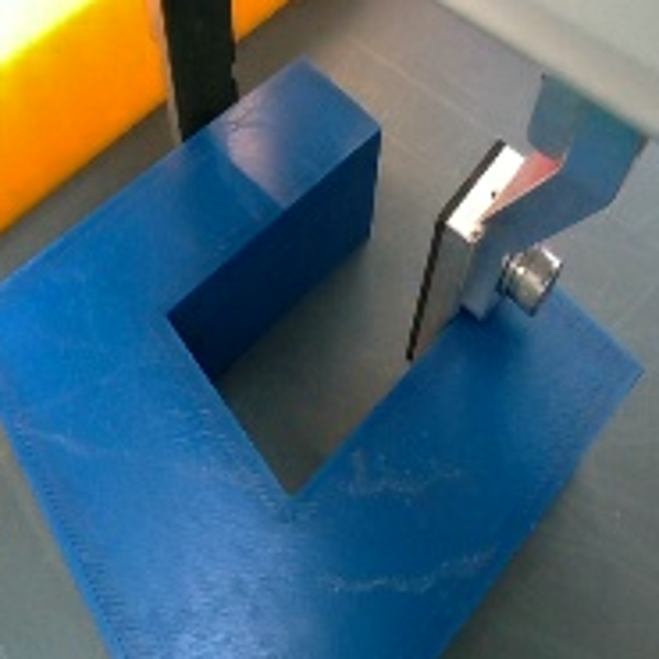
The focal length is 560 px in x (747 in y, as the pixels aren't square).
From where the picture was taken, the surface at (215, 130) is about 154 millimeters away.
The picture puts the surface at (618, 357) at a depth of 128 millimeters.
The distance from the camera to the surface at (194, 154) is 150 millimeters.
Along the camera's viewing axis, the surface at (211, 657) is 97 millimeters out.
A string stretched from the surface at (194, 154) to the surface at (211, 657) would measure 97 millimeters.
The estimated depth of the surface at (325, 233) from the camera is 145 millimeters.
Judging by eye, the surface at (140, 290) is 130 millimeters from the camera.
